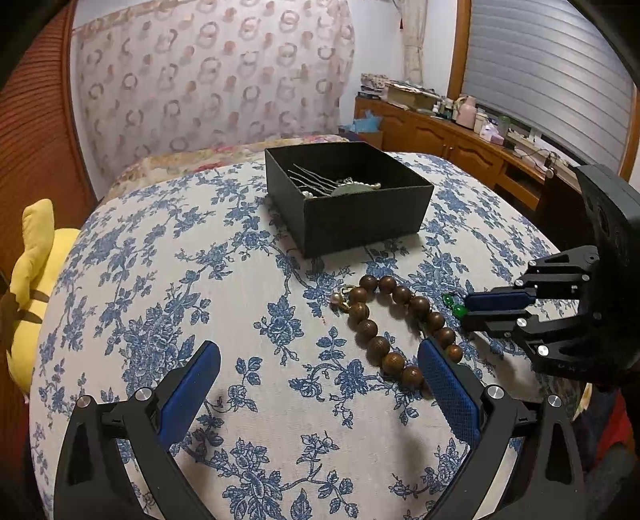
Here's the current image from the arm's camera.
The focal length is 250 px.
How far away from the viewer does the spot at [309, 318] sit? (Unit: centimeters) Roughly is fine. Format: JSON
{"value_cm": 16}

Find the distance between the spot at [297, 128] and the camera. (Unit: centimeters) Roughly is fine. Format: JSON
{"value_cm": 191}

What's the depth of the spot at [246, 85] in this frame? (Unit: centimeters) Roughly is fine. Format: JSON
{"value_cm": 147}

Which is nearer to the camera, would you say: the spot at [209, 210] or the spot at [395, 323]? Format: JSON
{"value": "spot at [395, 323]"}

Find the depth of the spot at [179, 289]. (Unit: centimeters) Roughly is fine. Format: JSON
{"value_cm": 17}

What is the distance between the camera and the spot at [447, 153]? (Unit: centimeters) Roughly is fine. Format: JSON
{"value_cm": 128}

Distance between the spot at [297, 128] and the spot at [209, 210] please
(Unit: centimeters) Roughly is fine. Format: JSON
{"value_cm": 205}

